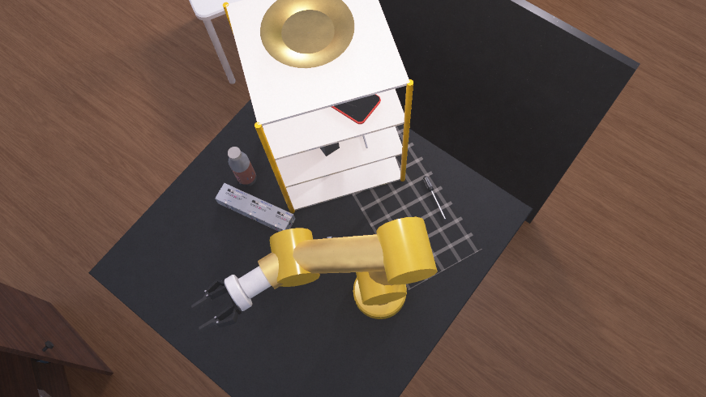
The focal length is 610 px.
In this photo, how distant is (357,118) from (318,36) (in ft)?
0.609

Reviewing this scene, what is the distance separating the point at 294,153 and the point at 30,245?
5.500 feet

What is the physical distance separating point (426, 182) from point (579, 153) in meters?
1.202

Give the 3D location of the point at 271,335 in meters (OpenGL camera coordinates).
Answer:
(-0.186, -0.313, -1.404)

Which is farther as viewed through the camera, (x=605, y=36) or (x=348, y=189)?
(x=605, y=36)

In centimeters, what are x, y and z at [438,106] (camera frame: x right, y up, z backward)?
(29.3, 31.4, -209.1)

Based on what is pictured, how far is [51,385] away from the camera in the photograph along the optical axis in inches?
86.80

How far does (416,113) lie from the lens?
7.349 feet

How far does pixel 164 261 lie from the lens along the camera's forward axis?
1.480 meters

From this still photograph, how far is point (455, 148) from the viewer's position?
2.264 m

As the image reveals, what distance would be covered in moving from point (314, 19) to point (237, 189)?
1.665ft

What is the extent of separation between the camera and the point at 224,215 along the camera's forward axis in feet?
4.977

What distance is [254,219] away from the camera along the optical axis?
1.506 metres

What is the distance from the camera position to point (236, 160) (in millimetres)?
1423

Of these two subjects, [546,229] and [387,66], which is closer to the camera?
[387,66]

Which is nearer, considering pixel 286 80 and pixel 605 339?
pixel 286 80

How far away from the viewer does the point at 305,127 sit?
125.5cm
